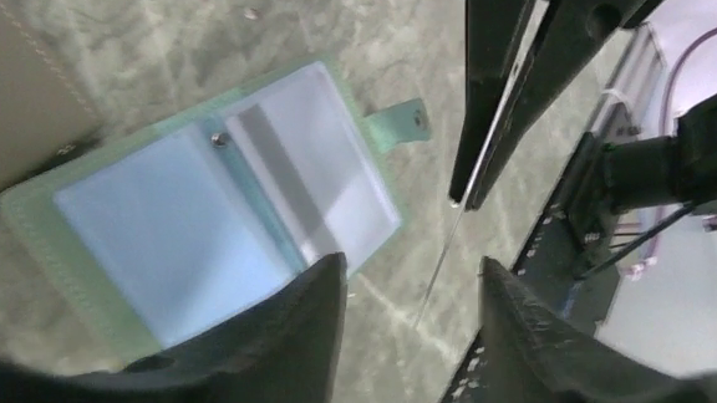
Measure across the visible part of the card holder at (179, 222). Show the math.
Actual span: about 15.0 cm
Edges: (56, 284), (373, 146)
Apparent span = sqrt((373 - 56)^2 + (284 - 146)^2) = 346 px
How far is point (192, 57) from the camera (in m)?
0.22
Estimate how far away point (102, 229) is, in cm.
17.5
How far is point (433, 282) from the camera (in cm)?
31.7
